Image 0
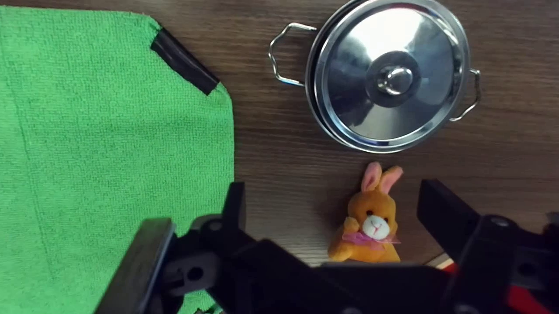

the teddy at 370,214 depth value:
9.8in
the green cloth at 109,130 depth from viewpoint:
9.3in
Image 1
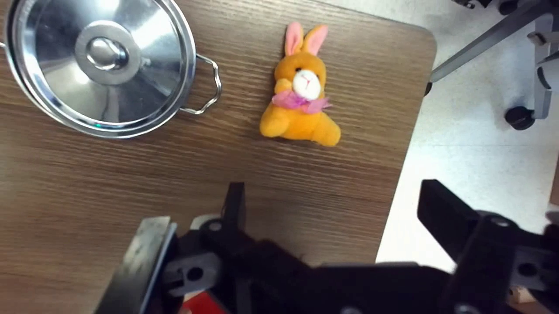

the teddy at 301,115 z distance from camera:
8.7in
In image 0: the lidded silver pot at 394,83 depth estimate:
7.9in
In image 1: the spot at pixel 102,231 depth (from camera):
9.6in
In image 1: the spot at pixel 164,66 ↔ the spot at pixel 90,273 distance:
6.9in
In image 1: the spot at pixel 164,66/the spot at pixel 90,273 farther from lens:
The spot at pixel 90,273
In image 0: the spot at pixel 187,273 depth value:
4.0in
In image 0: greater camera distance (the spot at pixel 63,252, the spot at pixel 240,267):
The spot at pixel 63,252
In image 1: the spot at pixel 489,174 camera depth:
42.4in
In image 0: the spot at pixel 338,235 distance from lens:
10.2in
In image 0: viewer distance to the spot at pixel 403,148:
8.7in
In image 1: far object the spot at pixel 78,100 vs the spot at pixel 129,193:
The spot at pixel 129,193
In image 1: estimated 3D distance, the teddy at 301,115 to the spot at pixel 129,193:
5.5in
